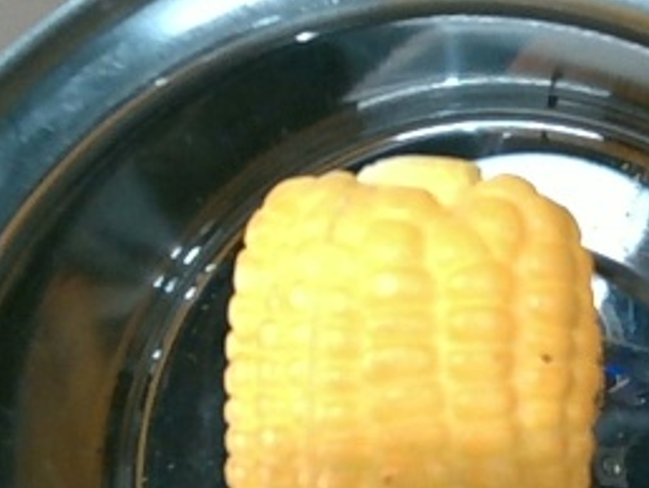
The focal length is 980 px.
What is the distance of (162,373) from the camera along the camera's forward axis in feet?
0.793

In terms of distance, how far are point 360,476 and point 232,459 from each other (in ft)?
0.066

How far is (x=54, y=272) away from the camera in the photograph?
0.678ft

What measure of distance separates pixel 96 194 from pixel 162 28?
1.54 inches

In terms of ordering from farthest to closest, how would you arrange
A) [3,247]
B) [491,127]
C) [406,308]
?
[491,127]
[3,247]
[406,308]

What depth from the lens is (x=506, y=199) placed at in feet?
0.406

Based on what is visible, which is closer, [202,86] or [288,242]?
[288,242]

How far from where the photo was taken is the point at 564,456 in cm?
11.5

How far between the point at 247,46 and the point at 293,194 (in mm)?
61

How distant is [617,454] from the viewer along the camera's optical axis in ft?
0.785

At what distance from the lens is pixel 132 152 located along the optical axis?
0.197 m

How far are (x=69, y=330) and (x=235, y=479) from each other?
102mm

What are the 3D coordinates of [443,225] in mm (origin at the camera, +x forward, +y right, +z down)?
(119, 15, -2)

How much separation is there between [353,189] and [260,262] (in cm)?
1.5

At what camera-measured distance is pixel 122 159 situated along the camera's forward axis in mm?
196

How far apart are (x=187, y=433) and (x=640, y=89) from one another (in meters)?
0.137

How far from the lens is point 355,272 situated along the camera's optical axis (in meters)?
0.117

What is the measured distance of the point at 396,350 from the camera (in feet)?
0.374

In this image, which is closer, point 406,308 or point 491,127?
point 406,308

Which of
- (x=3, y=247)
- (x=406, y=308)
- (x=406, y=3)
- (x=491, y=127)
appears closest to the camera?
(x=406, y=308)

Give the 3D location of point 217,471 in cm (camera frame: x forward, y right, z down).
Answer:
(24.9, -2.6, 5.7)

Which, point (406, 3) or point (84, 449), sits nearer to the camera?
point (406, 3)

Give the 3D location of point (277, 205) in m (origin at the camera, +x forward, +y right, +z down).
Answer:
(0.128, -0.006, -0.005)
